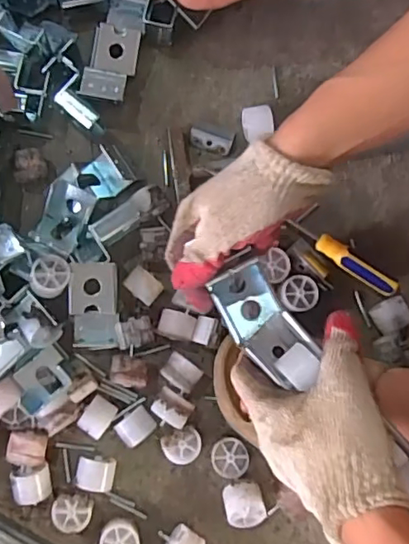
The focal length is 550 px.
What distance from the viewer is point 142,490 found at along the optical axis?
53.2cm

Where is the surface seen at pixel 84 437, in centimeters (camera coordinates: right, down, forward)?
(-11.6, 15.7, 53.2)

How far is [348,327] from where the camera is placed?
0.40 meters

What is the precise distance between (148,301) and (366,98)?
27.7cm

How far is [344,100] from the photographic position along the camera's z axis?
0.36 m

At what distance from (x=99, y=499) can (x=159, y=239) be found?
0.25 meters

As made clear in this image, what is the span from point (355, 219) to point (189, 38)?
10.45 inches

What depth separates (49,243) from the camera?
513 mm

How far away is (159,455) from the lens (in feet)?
1.76

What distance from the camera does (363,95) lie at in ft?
1.16

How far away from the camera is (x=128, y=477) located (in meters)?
0.53

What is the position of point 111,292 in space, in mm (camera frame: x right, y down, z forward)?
(-88, 18, 511)

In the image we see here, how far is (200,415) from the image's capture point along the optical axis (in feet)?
1.77

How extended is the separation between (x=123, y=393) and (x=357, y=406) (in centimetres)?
25.3

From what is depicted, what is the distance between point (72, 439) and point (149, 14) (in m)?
0.44

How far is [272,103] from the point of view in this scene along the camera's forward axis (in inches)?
23.43

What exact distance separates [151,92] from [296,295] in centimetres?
26.5

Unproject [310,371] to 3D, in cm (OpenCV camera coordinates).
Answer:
(7.2, 6.8, 39.6)
